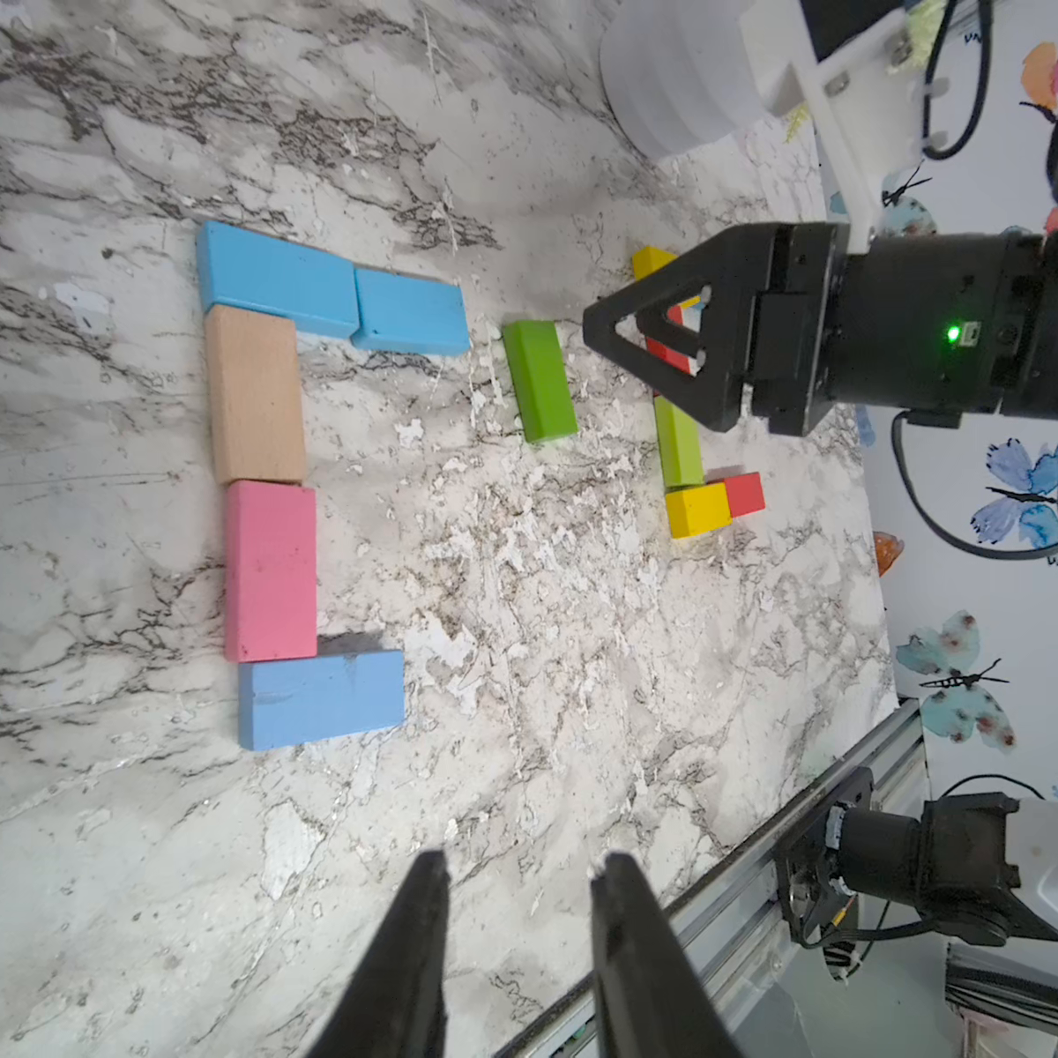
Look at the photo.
* **the tan block seen at (x=249, y=339) overall length:** 6cm.
* **the tan block seen at (x=249, y=339) width estimate:** 3cm.
* **the blue block seen at (x=260, y=273) breadth:** 3cm.
* **est. distance the blue block seen at (x=260, y=273) to the tan block seen at (x=249, y=339):** 3cm.
* **depth order the green block seen at (x=531, y=336) vs the blue block seen at (x=260, y=273) - farther:** The green block.
